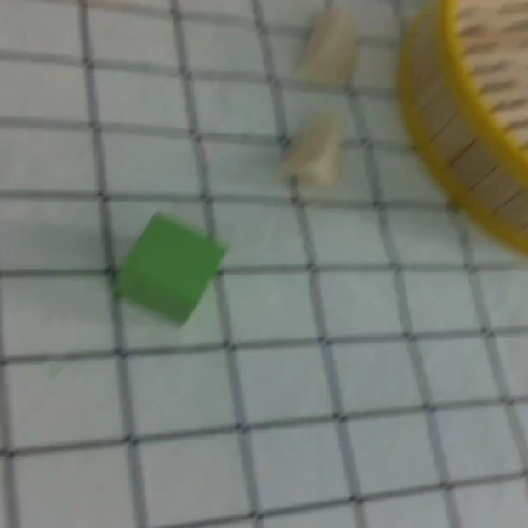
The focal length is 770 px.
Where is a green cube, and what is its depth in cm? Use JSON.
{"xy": [172, 264], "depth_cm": 32.5}
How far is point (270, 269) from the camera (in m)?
0.38
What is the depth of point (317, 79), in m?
0.45
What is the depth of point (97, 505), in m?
0.31
